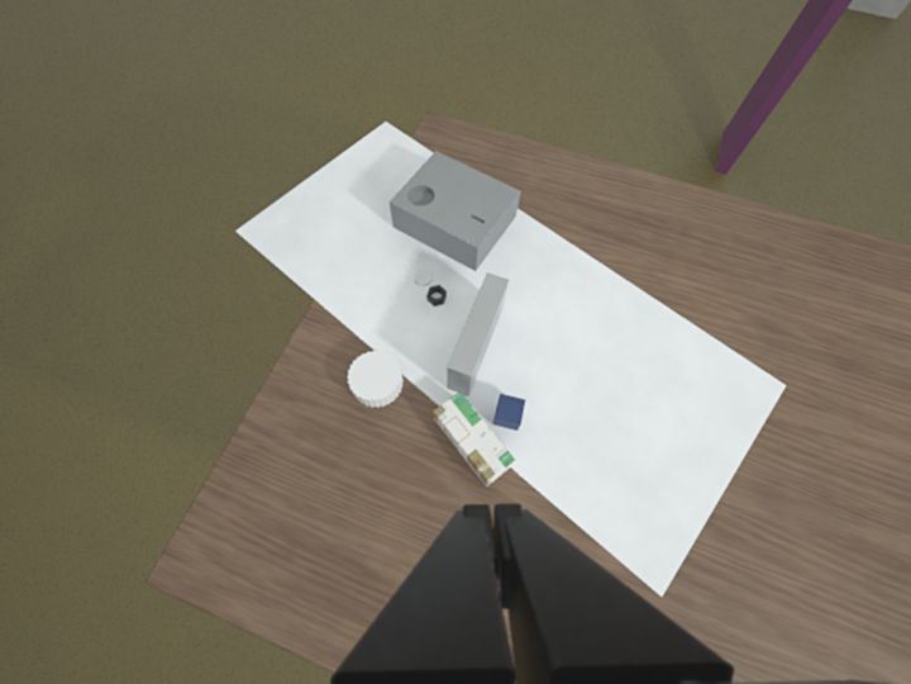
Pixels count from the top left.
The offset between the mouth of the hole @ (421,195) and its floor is 10 mm.
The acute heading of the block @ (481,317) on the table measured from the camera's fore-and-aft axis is 19 deg.
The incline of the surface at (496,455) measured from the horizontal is 0 deg.
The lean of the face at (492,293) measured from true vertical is 90 deg.
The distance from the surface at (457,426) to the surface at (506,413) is 46 mm.
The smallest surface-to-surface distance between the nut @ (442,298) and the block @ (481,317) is 37 mm.
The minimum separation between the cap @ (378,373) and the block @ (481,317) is 44 mm.
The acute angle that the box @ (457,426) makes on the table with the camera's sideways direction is 52 deg.
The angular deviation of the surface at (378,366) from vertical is 90 deg.
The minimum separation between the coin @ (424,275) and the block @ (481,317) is 61 mm.
